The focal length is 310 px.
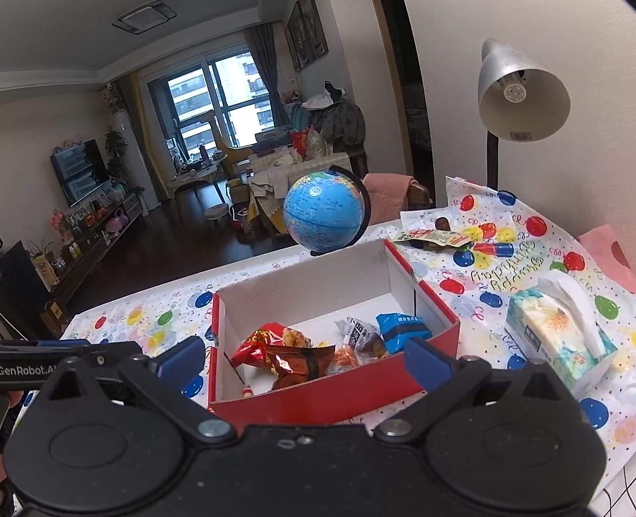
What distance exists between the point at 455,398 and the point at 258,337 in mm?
372

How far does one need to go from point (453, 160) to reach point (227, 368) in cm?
104.9

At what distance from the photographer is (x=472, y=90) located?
0.762 metres

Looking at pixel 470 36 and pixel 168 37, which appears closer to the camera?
pixel 470 36

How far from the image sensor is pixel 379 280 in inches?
20.31

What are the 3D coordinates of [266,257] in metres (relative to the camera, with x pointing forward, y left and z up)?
(0.739, 0.123, 0.002)

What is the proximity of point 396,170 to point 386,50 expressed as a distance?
3.043 ft

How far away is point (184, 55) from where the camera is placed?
3797 mm

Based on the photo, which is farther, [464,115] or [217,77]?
[217,77]

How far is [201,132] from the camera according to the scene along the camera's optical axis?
4.517 meters

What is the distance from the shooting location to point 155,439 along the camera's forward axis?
4.6cm

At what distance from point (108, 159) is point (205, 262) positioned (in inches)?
116.05

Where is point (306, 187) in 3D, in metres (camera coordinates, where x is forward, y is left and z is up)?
(0.491, 0.018, 0.116)

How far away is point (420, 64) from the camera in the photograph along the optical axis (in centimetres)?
97.6

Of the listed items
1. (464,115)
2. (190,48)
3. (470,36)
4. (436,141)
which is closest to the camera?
(470,36)

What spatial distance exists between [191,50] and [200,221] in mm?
3010

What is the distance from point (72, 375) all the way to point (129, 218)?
4462mm

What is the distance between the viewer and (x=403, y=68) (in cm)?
403.6

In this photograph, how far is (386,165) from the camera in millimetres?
2222

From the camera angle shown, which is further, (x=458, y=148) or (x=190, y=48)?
(x=190, y=48)

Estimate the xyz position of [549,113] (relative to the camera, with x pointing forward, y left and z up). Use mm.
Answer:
(315, -338, 212)

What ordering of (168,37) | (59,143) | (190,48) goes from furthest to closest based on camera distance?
(190,48)
(168,37)
(59,143)

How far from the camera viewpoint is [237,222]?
2.733m
